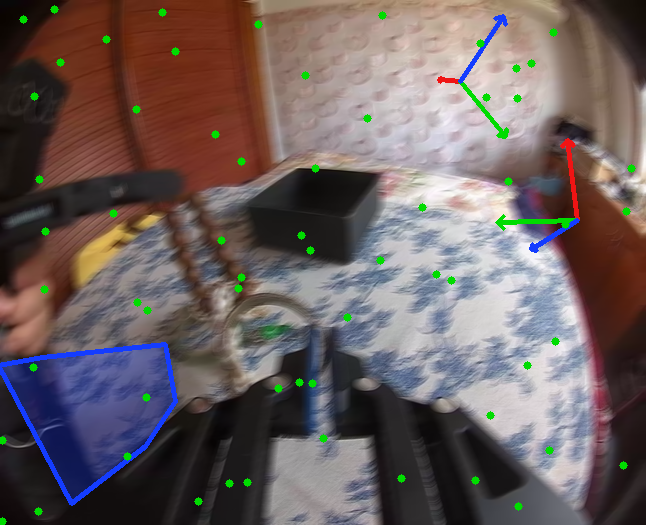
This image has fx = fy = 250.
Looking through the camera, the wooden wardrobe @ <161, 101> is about 66.2 centimetres away.
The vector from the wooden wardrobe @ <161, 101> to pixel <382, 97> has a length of 161.4 centimetres.
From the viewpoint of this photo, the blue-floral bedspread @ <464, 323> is 18.5 centimetres away.
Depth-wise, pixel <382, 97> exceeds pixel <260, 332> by 137.7 centimetres.
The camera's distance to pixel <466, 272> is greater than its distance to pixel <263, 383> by 15.3 centimetres.
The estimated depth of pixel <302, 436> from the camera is 6.4 centimetres.
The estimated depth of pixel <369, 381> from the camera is 7.7 centimetres.
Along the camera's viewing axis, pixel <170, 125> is 75.6 centimetres out.
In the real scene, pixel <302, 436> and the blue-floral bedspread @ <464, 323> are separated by 17.5 centimetres, point to point.
